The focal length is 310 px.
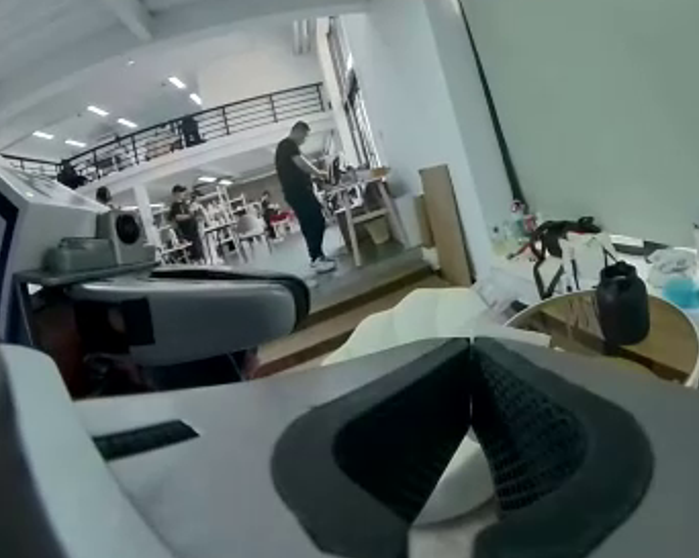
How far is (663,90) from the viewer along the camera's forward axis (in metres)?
0.49

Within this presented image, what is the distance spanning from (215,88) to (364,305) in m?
5.40

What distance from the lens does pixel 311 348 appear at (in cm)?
242.1

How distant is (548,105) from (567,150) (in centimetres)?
23.7

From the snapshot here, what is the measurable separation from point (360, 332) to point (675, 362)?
1.25m

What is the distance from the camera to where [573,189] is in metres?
1.14

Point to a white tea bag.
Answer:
[434,544]

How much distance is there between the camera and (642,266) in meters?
0.88

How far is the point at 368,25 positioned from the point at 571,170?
8.140ft

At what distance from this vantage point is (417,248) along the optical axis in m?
2.99

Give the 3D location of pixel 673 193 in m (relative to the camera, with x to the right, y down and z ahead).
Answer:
(1.057, -0.226, 0.626)

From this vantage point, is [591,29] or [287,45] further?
[287,45]

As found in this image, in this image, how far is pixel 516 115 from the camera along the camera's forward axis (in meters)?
1.31

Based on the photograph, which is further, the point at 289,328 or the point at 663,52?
the point at 663,52

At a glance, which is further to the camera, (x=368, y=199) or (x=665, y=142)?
(x=368, y=199)

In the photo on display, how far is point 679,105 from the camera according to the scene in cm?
46.0

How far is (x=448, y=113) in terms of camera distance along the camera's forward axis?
5.157 feet

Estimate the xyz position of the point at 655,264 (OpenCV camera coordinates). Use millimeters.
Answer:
(1026, 21, 736)
